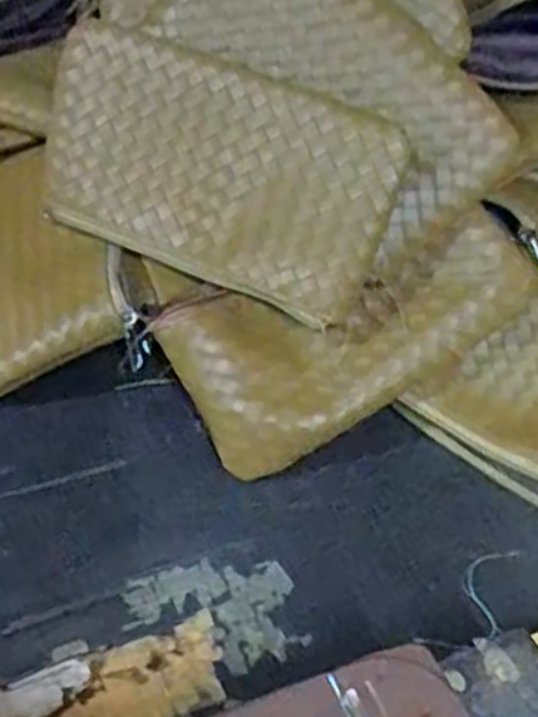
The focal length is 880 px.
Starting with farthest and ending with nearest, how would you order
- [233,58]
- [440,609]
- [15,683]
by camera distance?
1. [233,58]
2. [440,609]
3. [15,683]

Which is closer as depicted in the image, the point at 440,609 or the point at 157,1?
the point at 440,609

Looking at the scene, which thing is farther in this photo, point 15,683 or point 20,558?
point 20,558

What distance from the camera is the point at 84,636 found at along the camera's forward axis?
0.42 metres

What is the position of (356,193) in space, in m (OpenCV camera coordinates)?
(0.044, -0.083, 0.452)

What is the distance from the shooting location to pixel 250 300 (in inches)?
19.75

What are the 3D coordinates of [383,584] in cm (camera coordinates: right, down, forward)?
(5.9, 11.8, 45.4)

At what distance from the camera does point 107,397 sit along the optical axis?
1.730 ft

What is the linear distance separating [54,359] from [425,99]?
24.7 cm

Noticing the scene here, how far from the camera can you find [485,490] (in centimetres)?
50.6

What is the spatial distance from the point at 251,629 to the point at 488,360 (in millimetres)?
209

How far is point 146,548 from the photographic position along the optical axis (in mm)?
460

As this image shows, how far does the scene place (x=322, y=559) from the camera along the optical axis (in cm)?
46.4

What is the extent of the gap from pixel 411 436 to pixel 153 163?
0.22 m

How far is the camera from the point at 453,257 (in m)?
0.50

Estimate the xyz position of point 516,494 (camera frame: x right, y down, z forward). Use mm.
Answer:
(141, 78, 506)

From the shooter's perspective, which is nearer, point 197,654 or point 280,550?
point 197,654

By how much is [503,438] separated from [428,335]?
0.245 ft

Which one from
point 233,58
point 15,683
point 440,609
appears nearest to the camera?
point 15,683

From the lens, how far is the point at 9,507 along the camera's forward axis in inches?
18.60

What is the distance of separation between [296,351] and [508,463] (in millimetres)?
135

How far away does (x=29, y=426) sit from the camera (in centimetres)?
50.9

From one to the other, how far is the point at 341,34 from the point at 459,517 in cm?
27.1
